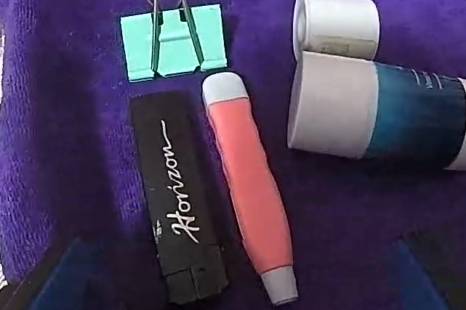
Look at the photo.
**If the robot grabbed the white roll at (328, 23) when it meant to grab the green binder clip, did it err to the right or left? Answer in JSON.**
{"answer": "right"}

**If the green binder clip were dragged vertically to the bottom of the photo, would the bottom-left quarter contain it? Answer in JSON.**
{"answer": "yes"}

